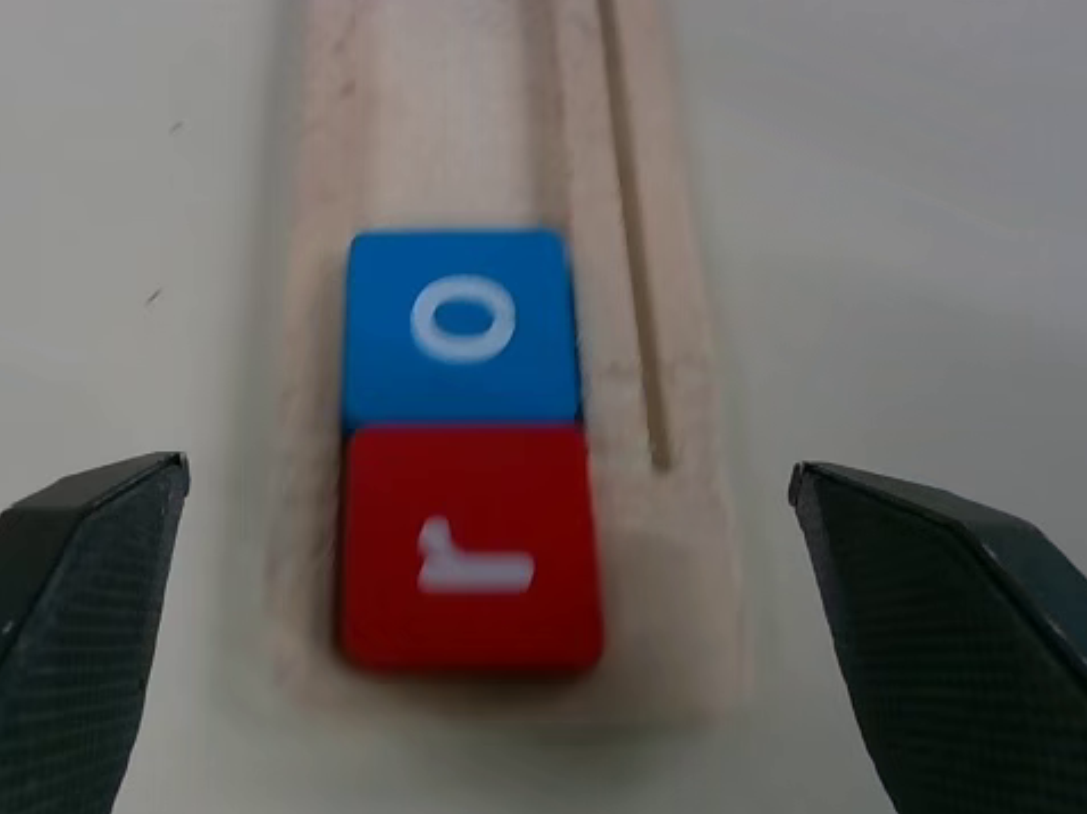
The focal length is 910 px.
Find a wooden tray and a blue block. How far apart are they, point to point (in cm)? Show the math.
Wooden tray: at (491, 51), depth ≈ 17.9 cm
Blue block: at (461, 315), depth ≈ 13.5 cm
Difference across the image ≈ 5.9 cm
Depth difference = 17.9 − 13.5 = 4.4 cm
Straight-line distance = √(difference across the image² + depth difference²) = √(5.9² + 4.4²) = 7.4 cm
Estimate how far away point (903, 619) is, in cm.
8.0
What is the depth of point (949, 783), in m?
0.07
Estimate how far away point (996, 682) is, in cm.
6.7
